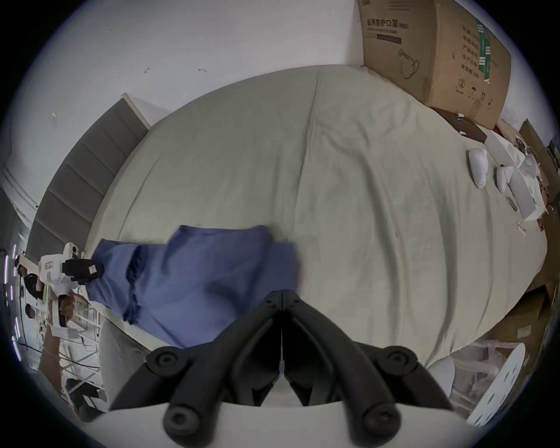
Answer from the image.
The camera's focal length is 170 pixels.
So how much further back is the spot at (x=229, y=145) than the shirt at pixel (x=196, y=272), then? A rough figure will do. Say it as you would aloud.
one hundred twenty-five millimetres

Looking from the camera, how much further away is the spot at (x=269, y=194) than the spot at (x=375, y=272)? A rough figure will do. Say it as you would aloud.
eighty millimetres

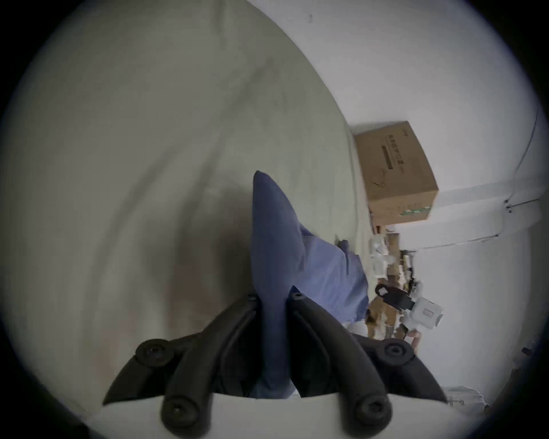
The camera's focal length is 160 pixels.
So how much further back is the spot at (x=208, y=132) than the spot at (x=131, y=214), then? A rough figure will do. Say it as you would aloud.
fifty-one millimetres

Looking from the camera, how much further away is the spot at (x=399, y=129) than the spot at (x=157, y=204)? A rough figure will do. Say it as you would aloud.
seven hundred thirty-nine millimetres

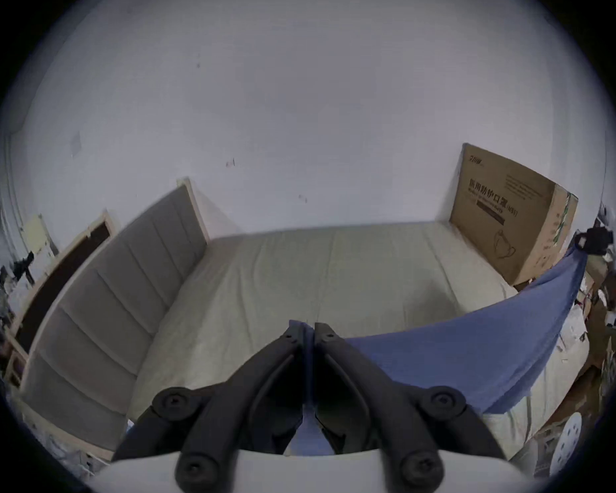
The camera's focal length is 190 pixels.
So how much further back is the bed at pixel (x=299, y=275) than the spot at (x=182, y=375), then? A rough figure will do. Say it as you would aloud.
three hundred twenty millimetres

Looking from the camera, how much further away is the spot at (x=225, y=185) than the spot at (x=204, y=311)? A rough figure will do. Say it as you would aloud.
two hundred sixty-six millimetres

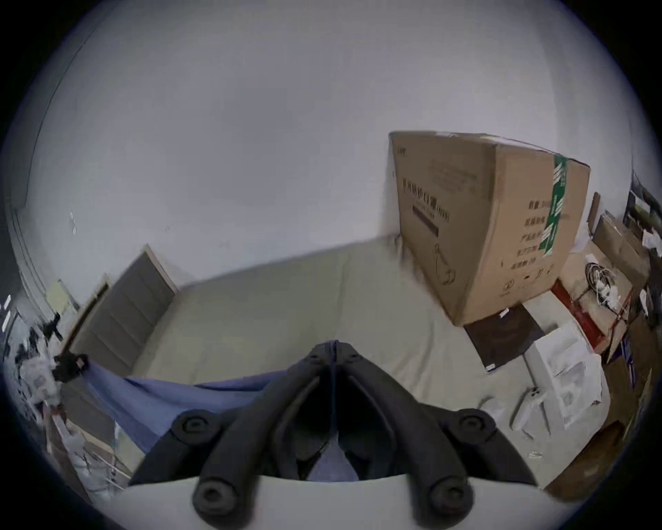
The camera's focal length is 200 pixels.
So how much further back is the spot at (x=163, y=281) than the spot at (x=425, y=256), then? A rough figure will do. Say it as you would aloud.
two hundred seventy-three millimetres

